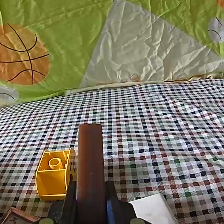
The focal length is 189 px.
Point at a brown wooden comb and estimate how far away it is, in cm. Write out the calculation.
Pixel: (90, 187)
Opposite edges: (76, 204), (106, 204)
Size in pixels = 106 - 76 = 30 px
True size ≈ 1.6 cm
Depth = focal length * true size / size in pixels = 189 * 1.6 / 30 = 10.1 cm
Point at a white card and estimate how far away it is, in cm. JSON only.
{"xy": [157, 213], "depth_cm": 14.0}
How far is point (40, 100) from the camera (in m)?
0.457
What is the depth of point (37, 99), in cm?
45.2
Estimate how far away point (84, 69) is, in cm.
40.0
